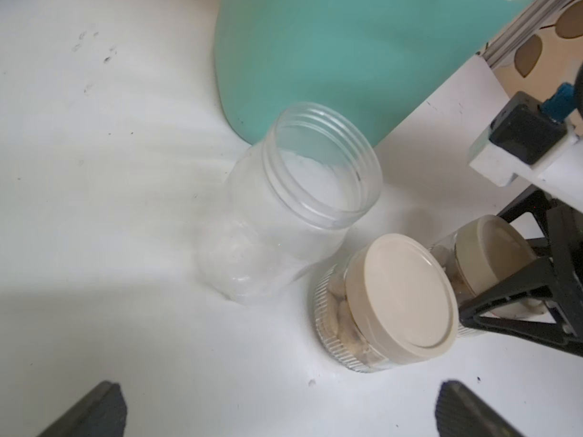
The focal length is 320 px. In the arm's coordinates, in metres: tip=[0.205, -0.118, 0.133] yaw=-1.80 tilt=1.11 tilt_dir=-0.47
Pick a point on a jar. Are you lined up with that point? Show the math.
Jar: at (287, 226)
Going straight down, the gripper lands at: (189, 419)
Offset right in the picture: about 0.014 m
Offset up in the picture: about 0.073 m
Picture right, in the arm's axes = (cos(yaw), sin(yaw)) = (cos(-1.80), sin(-1.80)) = (-0.227, -0.974)
Picture up, in the arm's axes = (-sin(yaw), cos(yaw)) = (0.974, -0.227)
Move = offset right * picture right + offset up * picture up = 0.014 * (-0.227, -0.974) + 0.073 * (0.974, -0.227) = (0.068, -0.030) m
Target = tip + move = (0.205, -0.118) + (0.068, -0.030) = (0.273, -0.148) m
Length of the move = sqrt(0.068^2 + (-0.030)^2) = 0.074 m
Lined up (within 0.02 m)? 0.074 >= 0.02, so no
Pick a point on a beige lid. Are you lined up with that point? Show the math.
Beige lid: at (401, 297)
Going straight down, the gripper lands at: (189, 419)
Offset right in the picture: about 0.111 m
Offset up in the picture: about 0.064 m
Picture right, in the arm's axes = (cos(yaw), sin(yaw)) = (cos(-1.80), sin(-1.80)) = (-0.227, -0.974)
Picture up, in the arm's axes = (-sin(yaw), cos(yaw)) = (0.974, -0.227)
Move = offset right * picture right + offset up * picture up = 0.111 * (-0.227, -0.974) + 0.064 * (0.974, -0.227) = (0.037, -0.123) m
Target = tip + move = (0.205, -0.118) + (0.037, -0.123) = (0.242, -0.241) m
Length of the move = sqrt(0.037^2 + (-0.123)^2) = 0.128 m
Lined up (within 0.02 m)? 0.128 >= 0.02, so no
